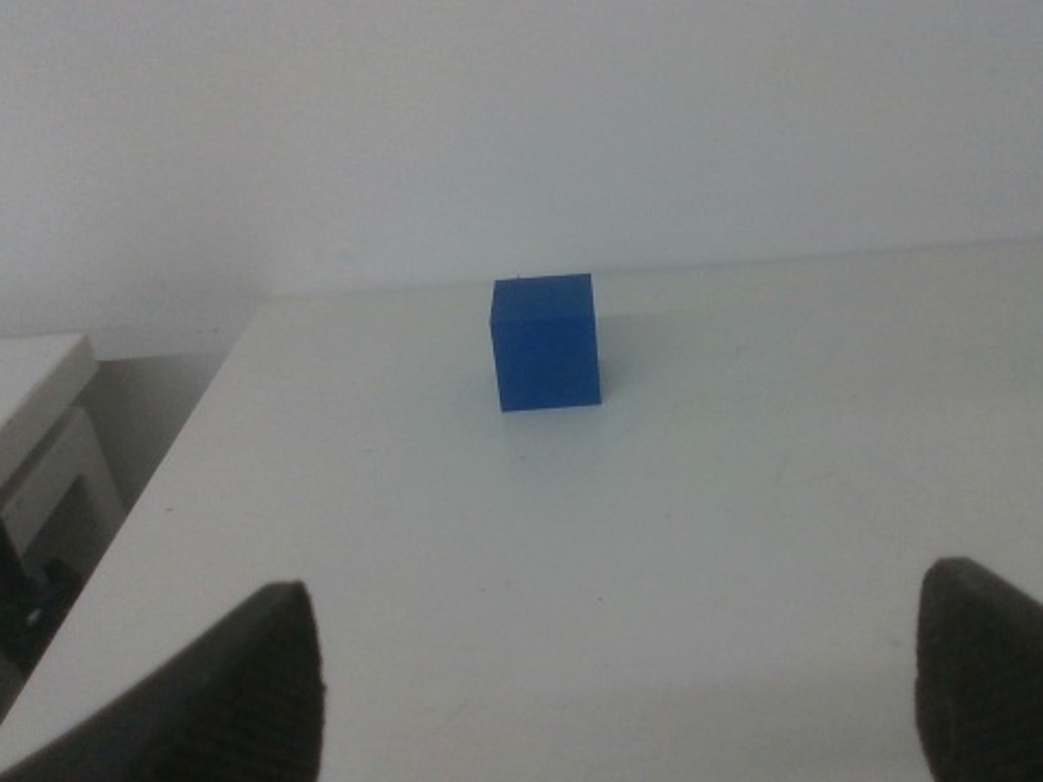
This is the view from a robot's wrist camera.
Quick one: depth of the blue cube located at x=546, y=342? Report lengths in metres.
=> Around 0.472 metres
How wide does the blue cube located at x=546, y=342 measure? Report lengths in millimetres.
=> Around 49 millimetres
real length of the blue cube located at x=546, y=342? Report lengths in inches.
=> Around 2.8 inches
